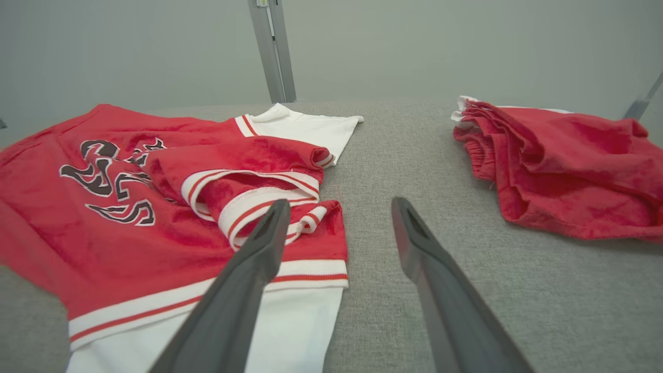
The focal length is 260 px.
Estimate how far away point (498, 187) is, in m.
0.198
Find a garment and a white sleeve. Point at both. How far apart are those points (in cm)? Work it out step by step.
Garment: pixel (572, 165), depth: about 15.5 cm
White sleeve: pixel (325, 131), depth: about 28.7 cm
Gap across the image: about 16.5 cm
Depth gap = 28.7 - 15.5 = 13.2 cm
Straight-line distance = sqrt(gap across the image^2 + depth gap^2) = sqrt(16.5^2 + 13.2^2) = 21.1 cm
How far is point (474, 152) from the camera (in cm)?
21.9
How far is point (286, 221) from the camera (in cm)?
9.9
